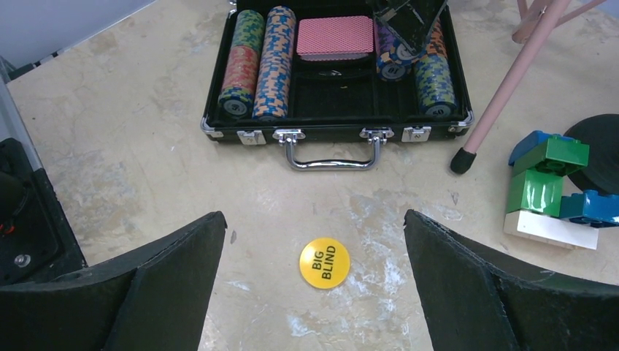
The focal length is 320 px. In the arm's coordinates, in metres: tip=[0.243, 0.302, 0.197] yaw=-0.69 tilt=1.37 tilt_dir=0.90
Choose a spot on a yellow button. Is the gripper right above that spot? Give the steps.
Yellow button: at (325, 259)
Going straight down, the gripper lands at: (332, 306)
Gap right in the image ≈ -0.005 m
Gap up in the image ≈ 0.044 m
Image right, in the arm's axes = (cos(yaw), sin(yaw)) = (cos(-0.69), sin(-0.69)) = (0.771, -0.637)
Image up, in the arm's axes = (-sin(yaw), cos(yaw)) = (0.637, 0.771)
Move = gap right * image right + gap up * image up = -0.005 * (0.771, -0.637) + 0.044 * (0.637, 0.771) = (0.024, 0.037) m
Goal = tip + move = (0.243, 0.302) + (0.024, 0.037) = (0.267, 0.339) m
Distance to move = sqrt(0.024^2 + 0.037^2) = 0.044 m
Lined up (within 0.02 m)? 0.044 >= 0.02, so no
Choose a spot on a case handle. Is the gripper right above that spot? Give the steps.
Case handle: at (289, 135)
Going straight down, the gripper lands at: (332, 306)
Gap right in the image ≈ -0.039 m
Gap up in the image ≈ 0.168 m
Image right, in the arm's axes = (cos(yaw), sin(yaw)) = (cos(-0.69), sin(-0.69)) = (0.771, -0.637)
Image up, in the arm's axes = (-sin(yaw), cos(yaw)) = (0.637, 0.771)
Move = gap right * image right + gap up * image up = -0.039 * (0.771, -0.637) + 0.168 * (0.637, 0.771) = (0.077, 0.154) m
Goal = tip + move = (0.243, 0.302) + (0.077, 0.154) = (0.320, 0.456) m
Distance to move = sqrt(0.077^2 + 0.154^2) = 0.172 m
Lined up (within 0.02 m)? 0.172 >= 0.02, so no
